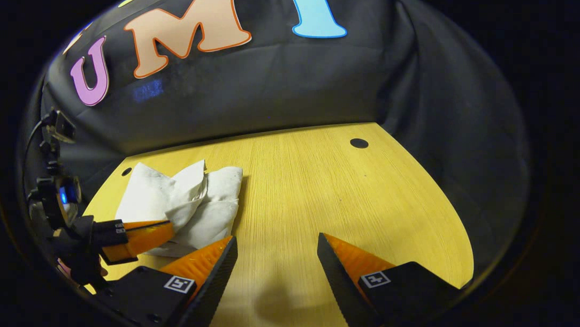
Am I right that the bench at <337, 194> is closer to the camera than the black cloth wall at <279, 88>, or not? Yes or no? Yes
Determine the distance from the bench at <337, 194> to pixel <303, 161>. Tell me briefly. Straight line: 14.5 cm.
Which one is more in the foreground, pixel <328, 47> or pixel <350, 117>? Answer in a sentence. It's pixel <328, 47>.
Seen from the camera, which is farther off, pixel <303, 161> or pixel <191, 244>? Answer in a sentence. That's pixel <303, 161>.
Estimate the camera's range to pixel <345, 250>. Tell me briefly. About 11.2 cm from the camera.
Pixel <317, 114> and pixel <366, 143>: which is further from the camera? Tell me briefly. pixel <317, 114>
